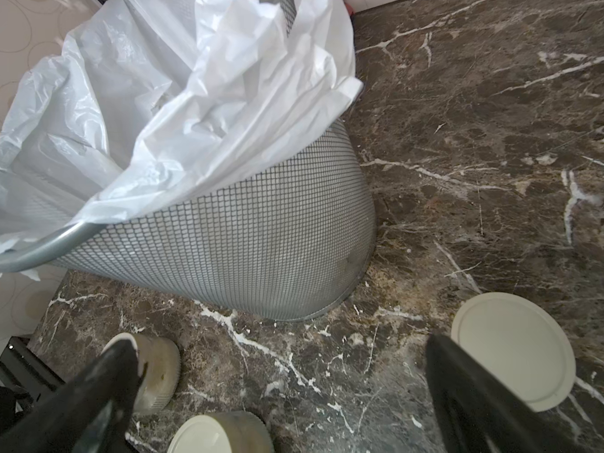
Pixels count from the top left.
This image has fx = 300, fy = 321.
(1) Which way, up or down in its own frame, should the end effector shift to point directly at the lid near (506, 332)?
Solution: Move the gripper down.
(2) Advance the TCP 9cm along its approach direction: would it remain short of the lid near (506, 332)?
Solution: Yep.
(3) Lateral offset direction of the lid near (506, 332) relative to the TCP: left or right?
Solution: Right for the lid near (506, 332).
